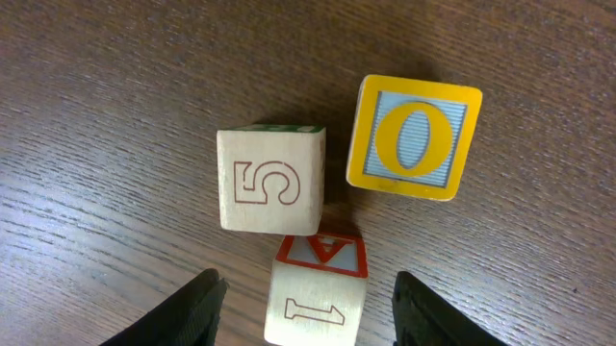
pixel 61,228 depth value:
14 centimetres
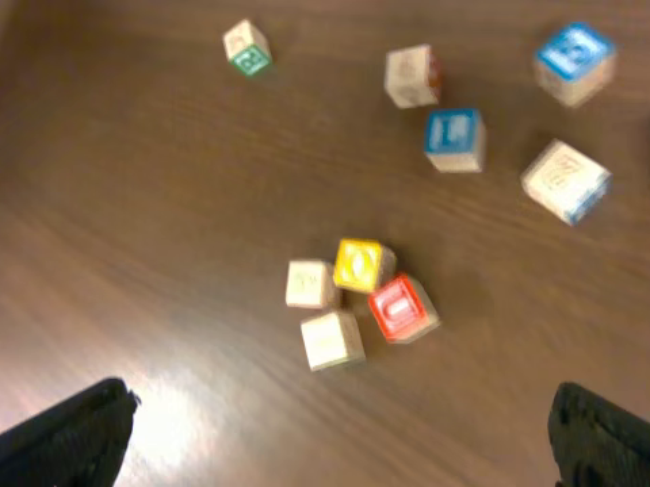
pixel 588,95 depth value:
28 centimetres
